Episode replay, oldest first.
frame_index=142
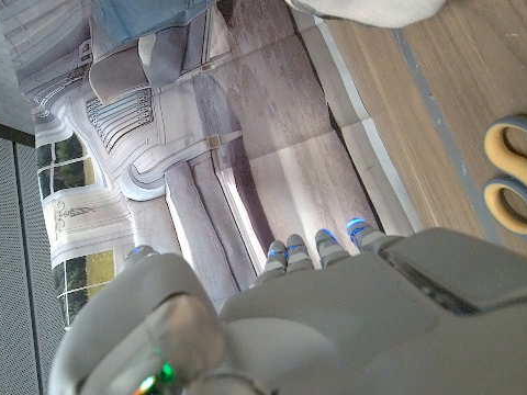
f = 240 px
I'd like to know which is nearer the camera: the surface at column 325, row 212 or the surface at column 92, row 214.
surface at column 325, row 212

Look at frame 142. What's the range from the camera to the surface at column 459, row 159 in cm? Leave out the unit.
27

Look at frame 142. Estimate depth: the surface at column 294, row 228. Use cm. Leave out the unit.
43

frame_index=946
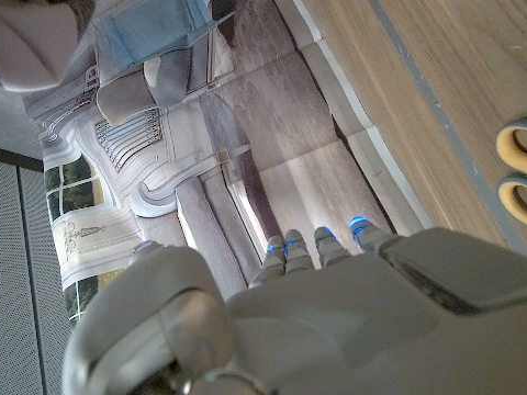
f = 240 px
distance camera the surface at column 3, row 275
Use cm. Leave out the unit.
95

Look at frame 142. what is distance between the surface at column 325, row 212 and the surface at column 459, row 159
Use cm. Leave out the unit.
18

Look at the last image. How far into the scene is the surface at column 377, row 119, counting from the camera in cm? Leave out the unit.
46

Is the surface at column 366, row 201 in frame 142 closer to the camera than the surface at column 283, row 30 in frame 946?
yes

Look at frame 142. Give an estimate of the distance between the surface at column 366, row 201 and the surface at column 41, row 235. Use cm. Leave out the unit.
151

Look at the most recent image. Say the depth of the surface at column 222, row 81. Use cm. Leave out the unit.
57

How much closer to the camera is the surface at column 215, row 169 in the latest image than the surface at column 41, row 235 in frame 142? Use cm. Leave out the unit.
63

